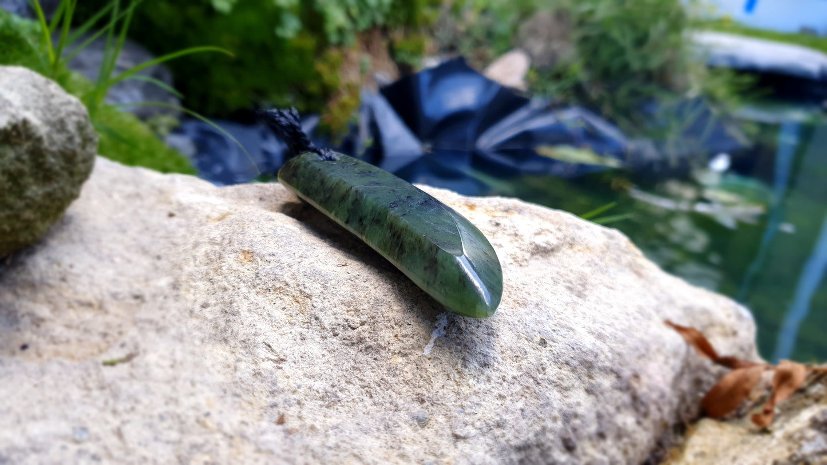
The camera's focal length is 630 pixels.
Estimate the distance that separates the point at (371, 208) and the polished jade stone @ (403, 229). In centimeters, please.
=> ~1.2cm
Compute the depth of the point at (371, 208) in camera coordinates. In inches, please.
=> ~6.1in
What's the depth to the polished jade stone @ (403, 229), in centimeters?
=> ~14.8cm
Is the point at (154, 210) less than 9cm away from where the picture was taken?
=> no
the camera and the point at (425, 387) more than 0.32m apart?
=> no
